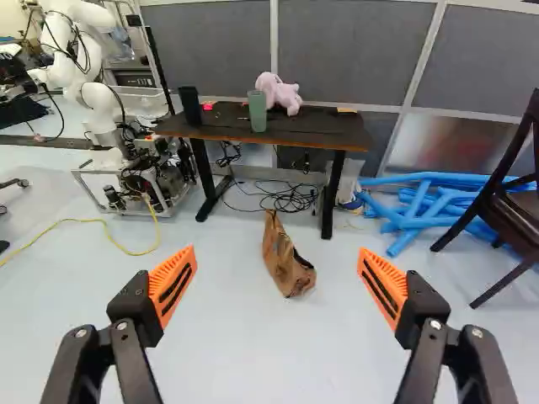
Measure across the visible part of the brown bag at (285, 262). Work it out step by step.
True size: about 36.2 cm
Edges: (264, 231), (305, 291)
Size in the image = sqrt((305 - 264)^2 + (291 - 231)^2) = 73 px
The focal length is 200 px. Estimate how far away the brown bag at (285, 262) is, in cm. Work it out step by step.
Depth = focal length * true size / size in the image = 200 * 36.2 / 73 = 99.2 cm
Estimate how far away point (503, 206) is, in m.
0.872
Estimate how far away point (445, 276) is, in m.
1.113
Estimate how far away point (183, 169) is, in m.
1.554
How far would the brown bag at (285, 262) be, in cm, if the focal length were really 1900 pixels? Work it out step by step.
Depth = focal length * true size / size in the image = 1900 * 36.2 / 73 = 942.2 cm
